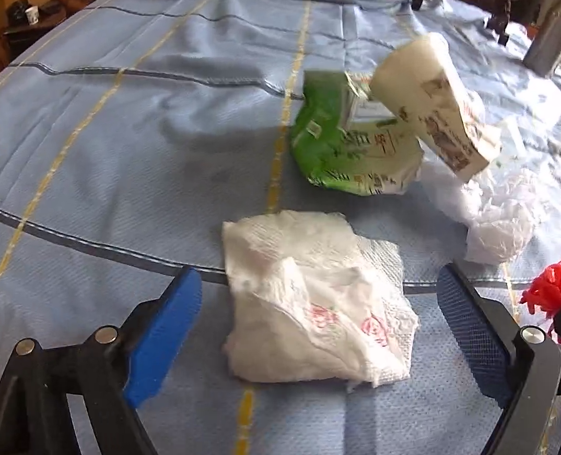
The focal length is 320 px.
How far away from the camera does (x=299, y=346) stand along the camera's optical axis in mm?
110

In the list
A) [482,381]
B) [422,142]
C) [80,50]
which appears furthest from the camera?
[80,50]

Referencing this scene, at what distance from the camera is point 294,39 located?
1.035 feet

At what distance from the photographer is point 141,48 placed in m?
0.27

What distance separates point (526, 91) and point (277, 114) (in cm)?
40.5

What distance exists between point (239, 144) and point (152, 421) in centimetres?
17.3

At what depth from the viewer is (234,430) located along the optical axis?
0.356 ft

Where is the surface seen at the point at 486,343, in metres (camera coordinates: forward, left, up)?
(0.070, -0.053, -0.033)

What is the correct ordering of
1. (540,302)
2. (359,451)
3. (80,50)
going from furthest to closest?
(80,50)
(540,302)
(359,451)

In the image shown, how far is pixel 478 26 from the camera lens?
20.06 inches

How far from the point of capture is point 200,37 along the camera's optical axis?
29.5 cm

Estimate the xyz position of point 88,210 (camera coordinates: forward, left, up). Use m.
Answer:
(0.169, 0.116, 0.006)

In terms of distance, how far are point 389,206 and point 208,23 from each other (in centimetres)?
30.2

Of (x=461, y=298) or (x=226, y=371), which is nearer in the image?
(x=461, y=298)

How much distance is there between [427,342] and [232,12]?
41.0 centimetres

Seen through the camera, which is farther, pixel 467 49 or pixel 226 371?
pixel 467 49

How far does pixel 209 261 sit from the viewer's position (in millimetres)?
163

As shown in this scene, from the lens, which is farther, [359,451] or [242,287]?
[242,287]

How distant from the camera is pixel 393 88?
6.21 inches

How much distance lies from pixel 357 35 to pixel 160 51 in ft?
0.80

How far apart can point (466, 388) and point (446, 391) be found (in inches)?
0.45

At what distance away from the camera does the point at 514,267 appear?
0.17m

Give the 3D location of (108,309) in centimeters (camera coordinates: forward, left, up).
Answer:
(14.0, 8.5, -4.3)
